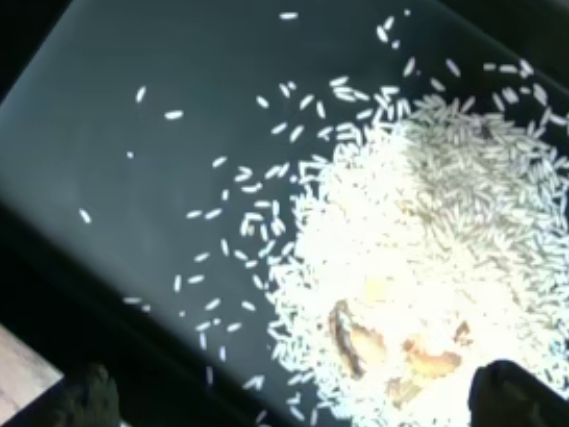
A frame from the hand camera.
**Question:** How far does pixel (267, 319) lie from the point of view of this shot?
**Answer:** It's roughly 0.254m from the lens.

**Question:** How far is pixel (5, 69) from where the picture was taken?
**Answer:** 0.251m.

**Question:** how far away is pixel (524, 98) from the camera in this shot
**Answer:** 0.240m or so.

